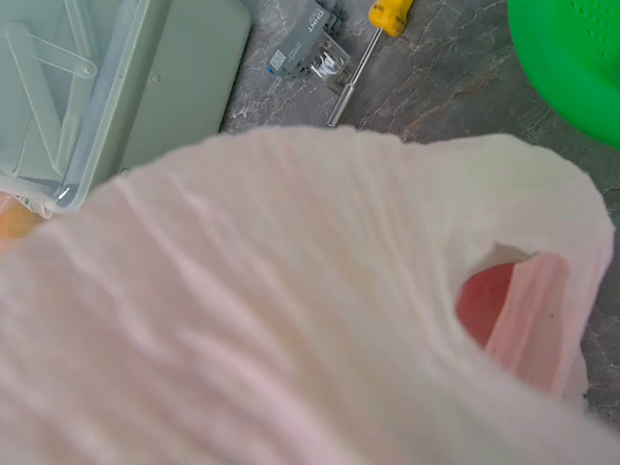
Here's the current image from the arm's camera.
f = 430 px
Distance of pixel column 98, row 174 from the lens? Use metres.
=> Around 0.316 metres.
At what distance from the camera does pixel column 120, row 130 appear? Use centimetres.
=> Depth: 31.9 centimetres.
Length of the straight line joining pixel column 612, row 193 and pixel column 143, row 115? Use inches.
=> Just about 12.5 inches.
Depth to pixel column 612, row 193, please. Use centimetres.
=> 21.1 centimetres or so.
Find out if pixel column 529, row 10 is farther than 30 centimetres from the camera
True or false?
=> False.
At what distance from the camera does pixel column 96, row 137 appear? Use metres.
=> That's 0.310 metres.
